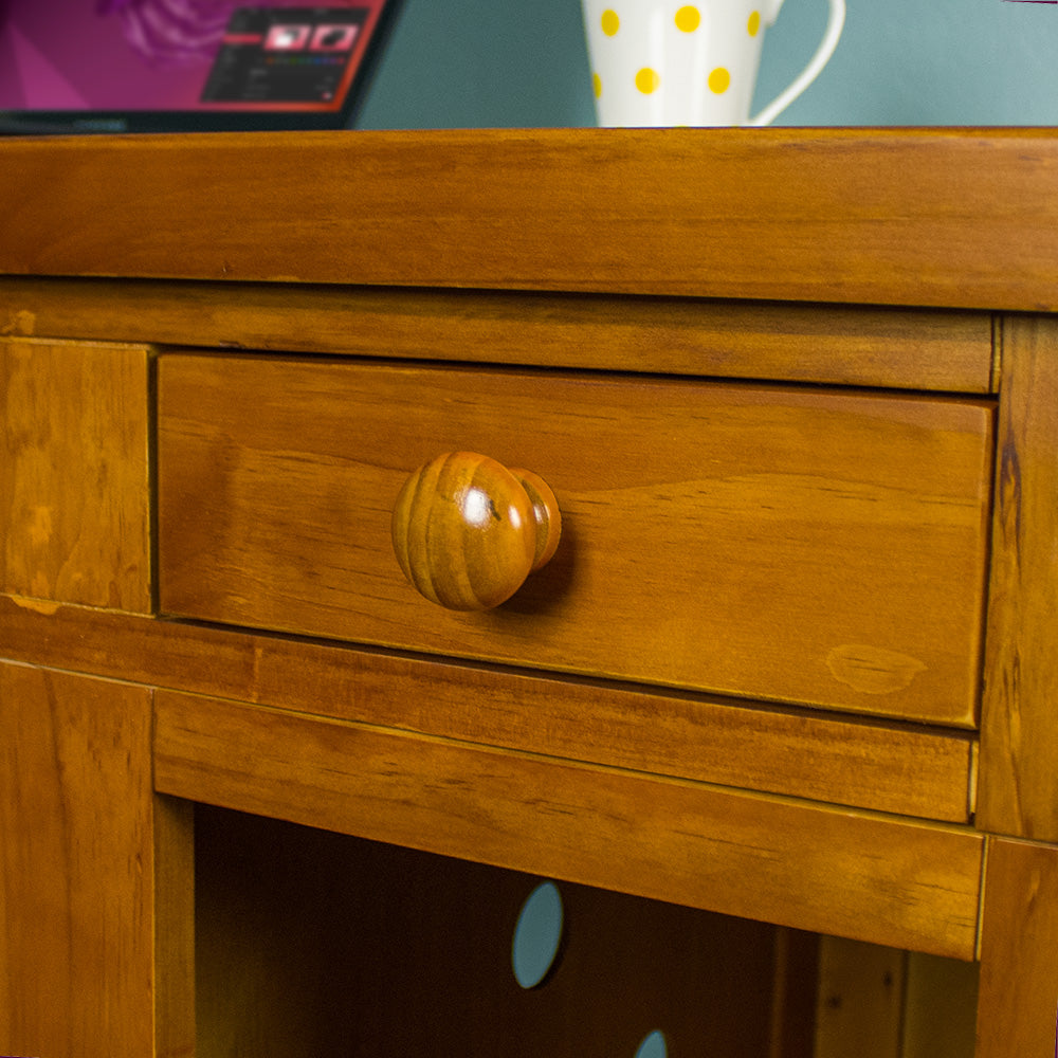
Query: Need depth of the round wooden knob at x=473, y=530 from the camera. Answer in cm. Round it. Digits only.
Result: 43
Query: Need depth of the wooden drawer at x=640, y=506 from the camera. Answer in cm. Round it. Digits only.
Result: 45
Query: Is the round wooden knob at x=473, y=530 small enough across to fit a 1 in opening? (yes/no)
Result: no
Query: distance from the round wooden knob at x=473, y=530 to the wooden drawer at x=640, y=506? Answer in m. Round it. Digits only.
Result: 0.05
